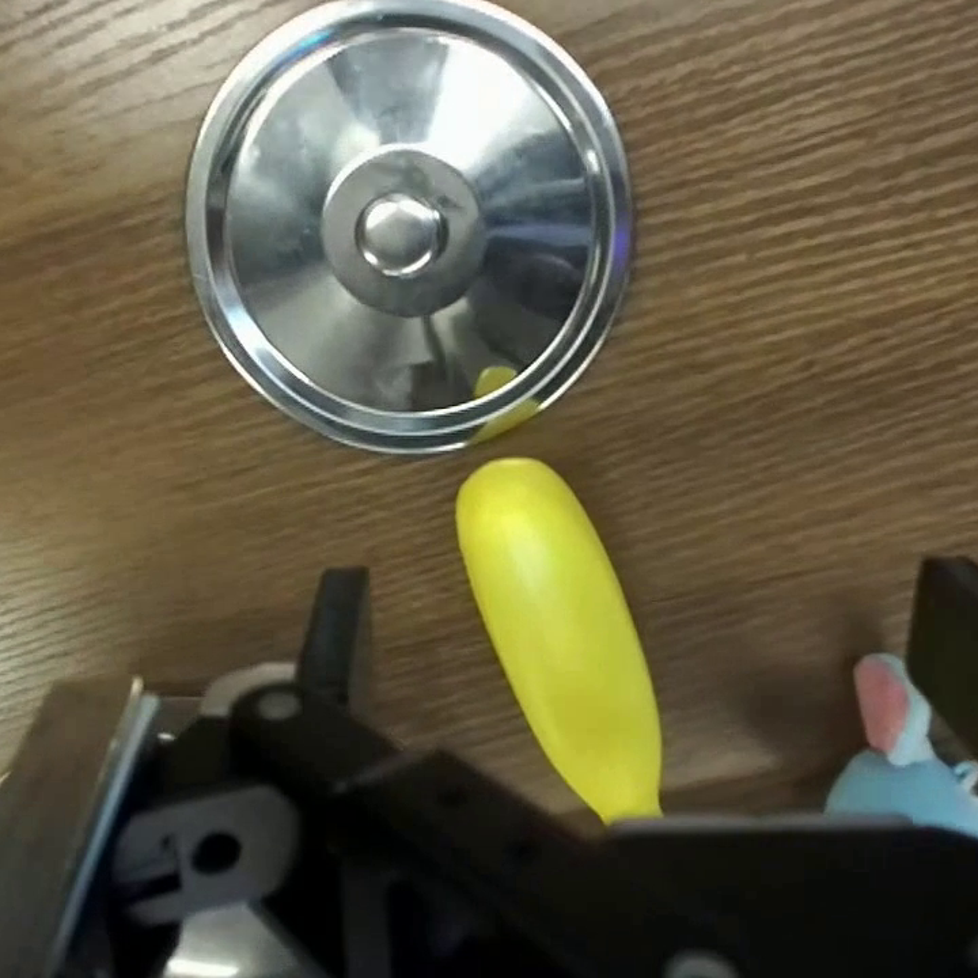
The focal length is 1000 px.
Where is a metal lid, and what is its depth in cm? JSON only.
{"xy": [408, 174], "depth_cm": 21.2}
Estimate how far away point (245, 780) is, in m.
0.102
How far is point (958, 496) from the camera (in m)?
0.219
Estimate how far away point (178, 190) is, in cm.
22.0
